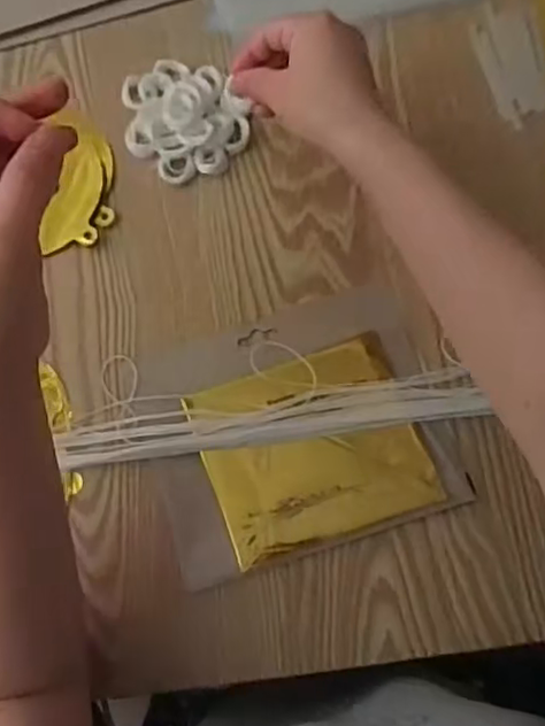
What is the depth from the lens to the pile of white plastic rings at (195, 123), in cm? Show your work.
Edge pixels: (124, 105), (253, 105)
Actual size across the line of sight ≈ 9.3 cm
Size in the image = 253 − 124 = 129 px
Focal length ≈ 700 px
Depth = focal length × actual size ÷ size in the image = 700 × 9.3 ÷ 129 = 50.5 cm
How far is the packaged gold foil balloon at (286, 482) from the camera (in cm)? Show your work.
Edge pixels: (174, 554), (458, 460)
Actual size across the line of sight ≈ 19.8 cm
Size in the image = √((458 − 174)² + (554 − 460)²) = 299 px
Depth = focal length × actual size ÷ size in the image = 700 × 19.8 ÷ 299 = 46.4 cm
